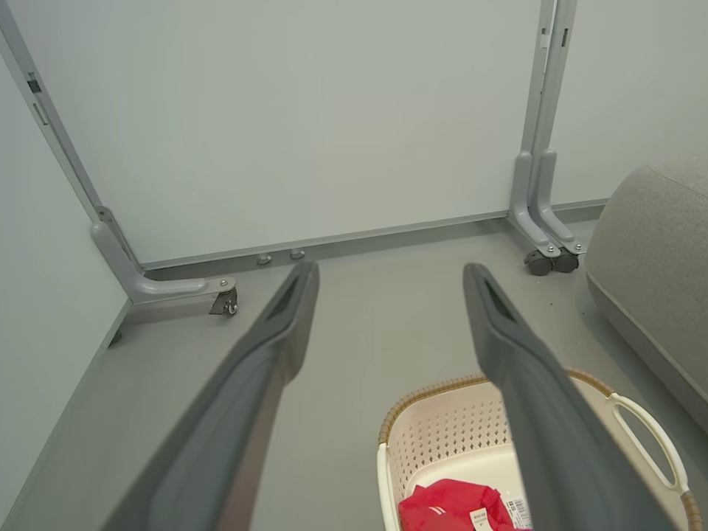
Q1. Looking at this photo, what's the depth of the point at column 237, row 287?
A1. 89.1 centimeters

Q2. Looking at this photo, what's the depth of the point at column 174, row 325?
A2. 80.7 centimeters

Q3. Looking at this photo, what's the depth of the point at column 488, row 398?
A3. 46.4 centimeters

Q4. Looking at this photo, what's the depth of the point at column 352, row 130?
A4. 74.9 centimeters

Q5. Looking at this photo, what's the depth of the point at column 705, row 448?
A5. 47.0 centimeters

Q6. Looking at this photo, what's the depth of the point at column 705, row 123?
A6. 82.6 centimeters

